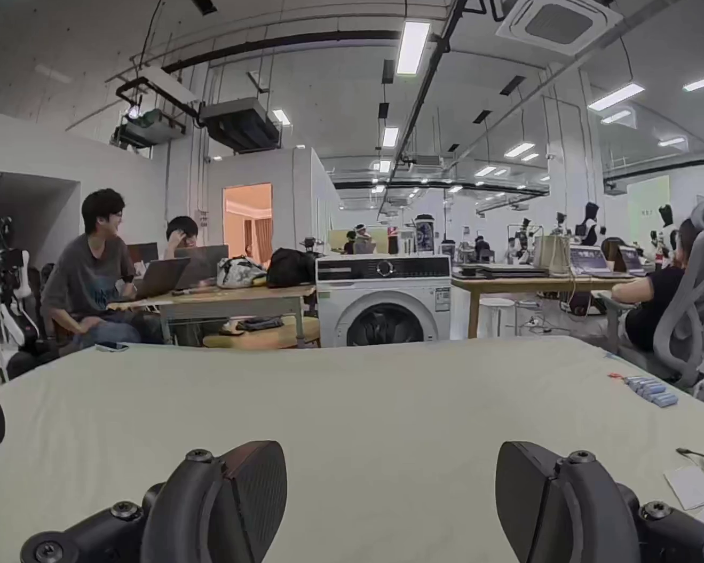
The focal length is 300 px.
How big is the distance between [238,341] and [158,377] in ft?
2.906

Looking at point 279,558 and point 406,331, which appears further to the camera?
point 406,331

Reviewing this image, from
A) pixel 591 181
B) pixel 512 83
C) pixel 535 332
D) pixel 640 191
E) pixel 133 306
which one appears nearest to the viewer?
pixel 133 306

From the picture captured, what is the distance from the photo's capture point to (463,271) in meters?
1.348

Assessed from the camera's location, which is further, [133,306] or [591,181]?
[591,181]

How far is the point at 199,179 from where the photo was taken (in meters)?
5.709

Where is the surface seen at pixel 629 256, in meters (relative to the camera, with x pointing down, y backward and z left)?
(-0.225, -1.458, -1.847)

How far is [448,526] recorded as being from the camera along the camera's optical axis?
25.4cm

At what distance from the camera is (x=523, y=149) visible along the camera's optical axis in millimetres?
6219

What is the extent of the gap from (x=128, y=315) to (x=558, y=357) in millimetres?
1861

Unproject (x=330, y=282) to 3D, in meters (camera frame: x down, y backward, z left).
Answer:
(0.004, -1.291, 0.091)

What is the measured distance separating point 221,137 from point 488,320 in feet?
17.546

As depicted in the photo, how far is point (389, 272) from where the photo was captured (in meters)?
1.274

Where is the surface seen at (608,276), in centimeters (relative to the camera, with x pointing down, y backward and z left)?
(-6.4, -130.7, -144.1)

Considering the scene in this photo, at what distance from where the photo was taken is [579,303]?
3.182 meters

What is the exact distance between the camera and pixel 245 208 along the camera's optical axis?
6.624 meters

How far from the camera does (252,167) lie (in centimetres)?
602.6

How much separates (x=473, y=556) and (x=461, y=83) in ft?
27.624

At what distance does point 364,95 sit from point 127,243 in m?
6.621

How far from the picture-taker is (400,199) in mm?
8179

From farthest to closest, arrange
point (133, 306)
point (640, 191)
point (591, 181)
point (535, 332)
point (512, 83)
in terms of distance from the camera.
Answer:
point (512, 83), point (591, 181), point (640, 191), point (535, 332), point (133, 306)

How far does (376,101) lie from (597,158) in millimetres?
5743
